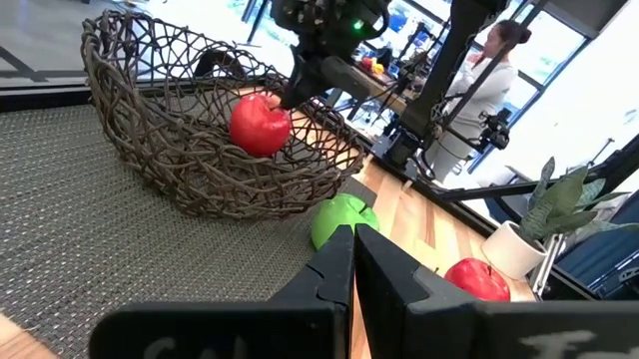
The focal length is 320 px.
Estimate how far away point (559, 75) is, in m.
3.378
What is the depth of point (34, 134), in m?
0.298
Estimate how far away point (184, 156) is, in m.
0.244
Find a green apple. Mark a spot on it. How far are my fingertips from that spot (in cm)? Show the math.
Where the fingertips would meet: at (352, 239), depth ≈ 11.0 cm
Green apple: at (344, 209), depth ≈ 36.0 cm
Ahead = object depth - fingertip depth = 36.0 - 11.0 = 25.0 cm
Right of the fingertips ≈ 1.5 cm
Down from the fingertips ≈ 1.1 cm
Distance = sqrt(ahead^2 + right^2 + down^2) = sqrt(25.0^2 + 1.5^2 + 1.1^2) = 25.1 cm
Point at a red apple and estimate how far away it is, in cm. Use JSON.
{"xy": [471, 274], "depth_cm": 40.5}
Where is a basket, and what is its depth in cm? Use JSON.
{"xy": [172, 78], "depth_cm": 49.0}
